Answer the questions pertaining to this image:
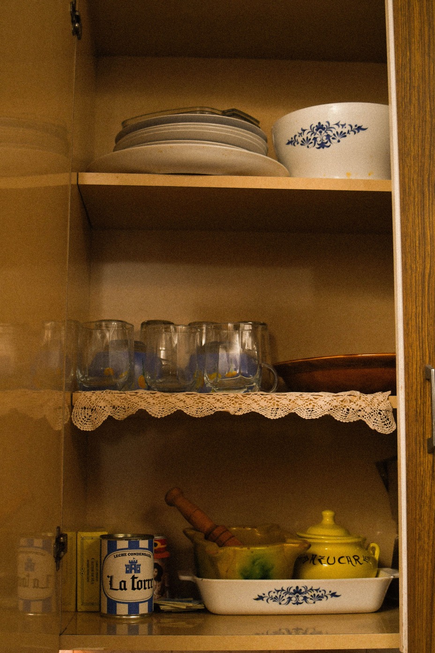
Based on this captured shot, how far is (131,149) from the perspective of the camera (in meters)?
1.04

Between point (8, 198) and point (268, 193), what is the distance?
0.58 metres

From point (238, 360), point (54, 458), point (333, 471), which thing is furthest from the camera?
point (333, 471)

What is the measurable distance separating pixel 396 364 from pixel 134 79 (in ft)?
2.74

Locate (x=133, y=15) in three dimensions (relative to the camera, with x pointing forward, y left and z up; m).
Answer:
(1.23, 0.16, 0.60)

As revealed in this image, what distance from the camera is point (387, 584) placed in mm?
1037

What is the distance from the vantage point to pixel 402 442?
93 centimetres

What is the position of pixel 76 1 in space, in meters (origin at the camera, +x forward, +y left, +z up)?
(1.02, 0.22, 0.52)

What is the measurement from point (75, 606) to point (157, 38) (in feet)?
3.54

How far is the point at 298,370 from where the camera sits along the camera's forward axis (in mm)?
1054

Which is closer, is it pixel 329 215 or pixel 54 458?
pixel 54 458

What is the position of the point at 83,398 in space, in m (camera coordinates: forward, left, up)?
(0.98, 0.21, -0.11)

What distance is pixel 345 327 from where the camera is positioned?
1.30 m

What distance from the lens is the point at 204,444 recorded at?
1254 millimetres

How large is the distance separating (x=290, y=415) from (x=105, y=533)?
0.42 metres

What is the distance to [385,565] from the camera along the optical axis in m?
1.24

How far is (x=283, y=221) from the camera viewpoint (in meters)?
1.24

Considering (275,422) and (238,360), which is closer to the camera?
(238,360)

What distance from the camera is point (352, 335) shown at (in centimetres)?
130

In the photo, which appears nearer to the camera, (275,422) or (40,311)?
(40,311)

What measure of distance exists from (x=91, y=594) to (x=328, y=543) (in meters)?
0.40

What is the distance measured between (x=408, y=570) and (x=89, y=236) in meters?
0.82

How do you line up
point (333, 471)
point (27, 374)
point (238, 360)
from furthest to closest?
point (333, 471)
point (238, 360)
point (27, 374)
